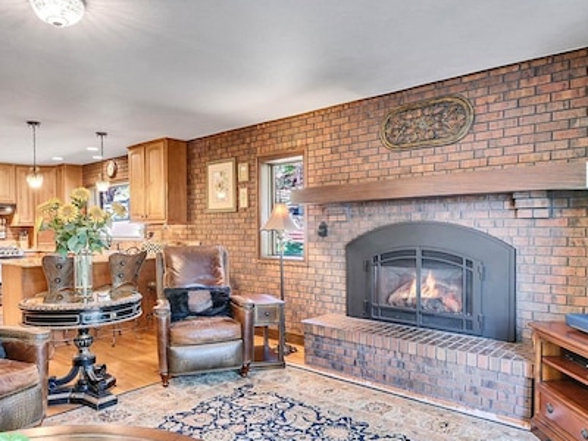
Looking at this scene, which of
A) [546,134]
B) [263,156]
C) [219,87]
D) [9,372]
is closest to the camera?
[9,372]

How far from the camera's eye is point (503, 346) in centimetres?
305

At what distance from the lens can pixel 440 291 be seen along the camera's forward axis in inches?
139

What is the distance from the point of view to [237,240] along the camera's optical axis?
5.29m

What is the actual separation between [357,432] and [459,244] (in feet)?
5.34

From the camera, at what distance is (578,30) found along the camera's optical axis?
260 cm

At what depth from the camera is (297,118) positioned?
15.2 feet

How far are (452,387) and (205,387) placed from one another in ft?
6.18

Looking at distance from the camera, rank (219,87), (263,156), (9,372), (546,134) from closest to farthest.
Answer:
(9,372) < (546,134) < (219,87) < (263,156)

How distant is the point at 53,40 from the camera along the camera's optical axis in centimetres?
275

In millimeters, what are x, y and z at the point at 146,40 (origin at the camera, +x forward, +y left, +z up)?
(2765, 927, 1134)

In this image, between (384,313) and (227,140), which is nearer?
(384,313)

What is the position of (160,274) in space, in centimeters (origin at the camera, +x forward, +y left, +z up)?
(502, 153, -62)

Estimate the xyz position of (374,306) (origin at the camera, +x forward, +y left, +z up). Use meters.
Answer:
(3.91, -0.73, -0.78)

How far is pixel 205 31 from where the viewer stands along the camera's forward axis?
2640 millimetres

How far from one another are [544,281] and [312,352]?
6.43 ft

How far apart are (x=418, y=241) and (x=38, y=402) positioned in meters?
2.93

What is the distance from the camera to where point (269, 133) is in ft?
16.1

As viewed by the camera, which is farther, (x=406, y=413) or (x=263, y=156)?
(x=263, y=156)

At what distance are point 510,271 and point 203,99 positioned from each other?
298 cm

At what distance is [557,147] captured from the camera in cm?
297

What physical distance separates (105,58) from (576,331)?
11.4 ft

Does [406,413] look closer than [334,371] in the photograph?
Yes
